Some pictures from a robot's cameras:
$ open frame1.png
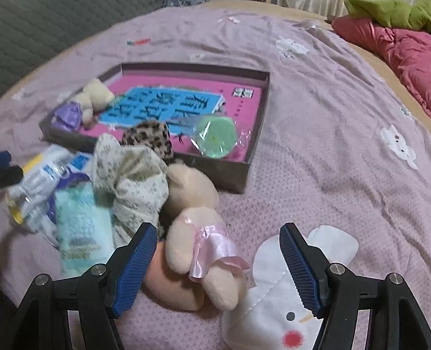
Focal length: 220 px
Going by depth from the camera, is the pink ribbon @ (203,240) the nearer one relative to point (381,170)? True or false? True
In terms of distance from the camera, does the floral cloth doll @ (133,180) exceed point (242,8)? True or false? False
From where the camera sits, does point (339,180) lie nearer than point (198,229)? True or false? False
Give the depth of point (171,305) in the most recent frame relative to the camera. Approx. 13.2 cm
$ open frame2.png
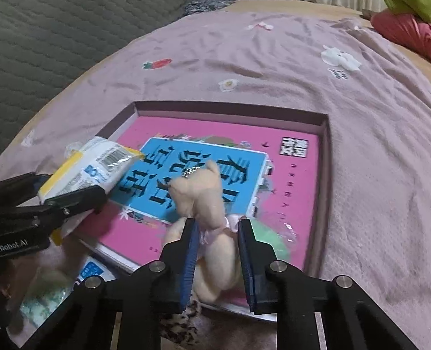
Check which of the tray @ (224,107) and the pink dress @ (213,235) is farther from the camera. The tray
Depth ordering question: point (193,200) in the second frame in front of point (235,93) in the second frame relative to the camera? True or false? True
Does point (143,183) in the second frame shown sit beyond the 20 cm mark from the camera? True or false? True
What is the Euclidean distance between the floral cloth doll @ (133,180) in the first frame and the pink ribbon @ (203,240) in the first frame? Approx. 6.0 cm
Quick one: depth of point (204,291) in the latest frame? Approx. 10.7 cm
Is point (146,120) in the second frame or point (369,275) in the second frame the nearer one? Point (369,275) in the second frame
